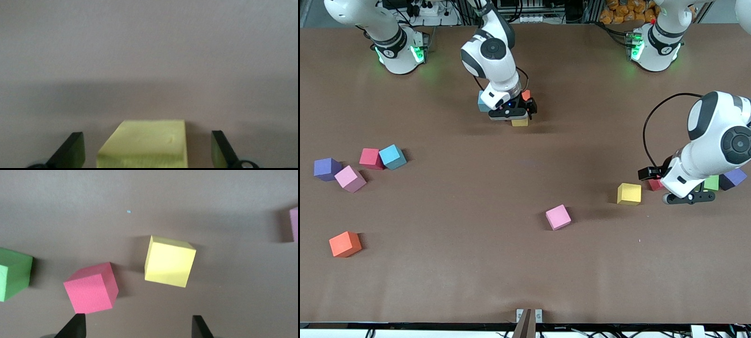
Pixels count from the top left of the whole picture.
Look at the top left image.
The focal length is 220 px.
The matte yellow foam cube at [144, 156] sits 13cm from the camera.
